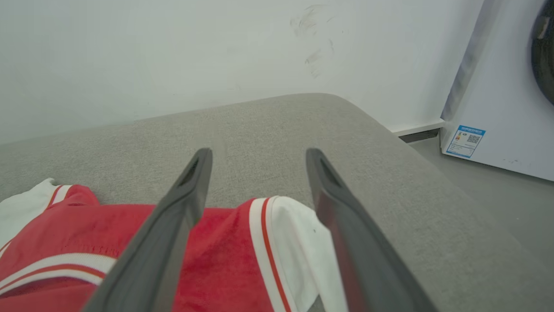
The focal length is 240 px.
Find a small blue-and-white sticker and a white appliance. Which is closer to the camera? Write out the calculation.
Small blue-and-white sticker: at (465, 140), depth: about 75.3 cm
White appliance: at (496, 90), depth: about 63.7 cm
Depths: 63.7 < 75.3
Answer: white appliance
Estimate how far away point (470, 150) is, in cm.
76.0
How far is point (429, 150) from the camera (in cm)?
86.8
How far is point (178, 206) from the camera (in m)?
0.080
